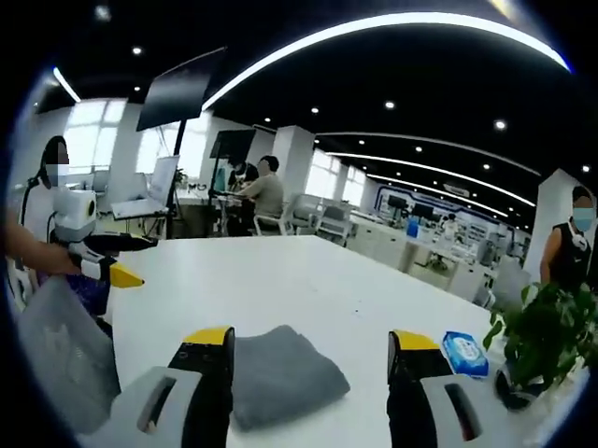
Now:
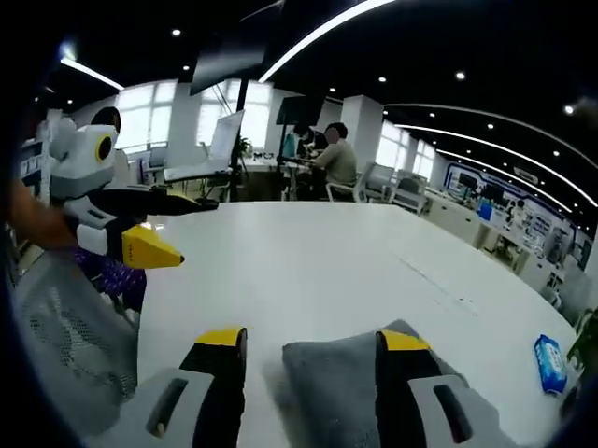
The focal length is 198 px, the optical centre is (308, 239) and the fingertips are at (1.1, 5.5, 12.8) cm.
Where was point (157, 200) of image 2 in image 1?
[125, 241]
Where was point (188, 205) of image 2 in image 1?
[144, 244]
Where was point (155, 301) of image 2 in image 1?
[122, 315]
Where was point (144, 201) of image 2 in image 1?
[117, 242]
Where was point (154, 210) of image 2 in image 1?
[125, 251]
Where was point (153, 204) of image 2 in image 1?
[123, 244]
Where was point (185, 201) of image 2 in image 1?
[143, 241]
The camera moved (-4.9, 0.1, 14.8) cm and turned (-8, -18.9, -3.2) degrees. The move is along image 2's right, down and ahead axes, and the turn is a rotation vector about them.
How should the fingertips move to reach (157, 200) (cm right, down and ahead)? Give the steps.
Match in image 1: (125, 241)
Lens distortion: too large to triangulate
Depth by eye ≈ 16.7 cm
Right of the camera ≈ -16.5 cm
Down from the camera ≈ -4.3 cm
Offset = (right, down, depth) - fingertips = (-16.5, -4.3, 16.7) - (1.1, 5.5, 12.8) = (-17.6, -9.8, 3.9) cm
Is that point where the fingertips would close? no
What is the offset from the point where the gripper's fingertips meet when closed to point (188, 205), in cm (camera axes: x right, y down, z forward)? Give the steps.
Match in image 1: (144, 244)
Lens distortion: too large to triangulate
Depth by eye ≈ 19.3 cm
Right of the camera ≈ -13.7 cm
Down from the camera ≈ -3.9 cm
Offset = (right, down, depth) - fingertips = (-13.7, -3.9, 19.3) - (1.1, 5.5, 12.8) = (-14.8, -9.4, 6.5) cm
Is that point where the fingertips would close? no
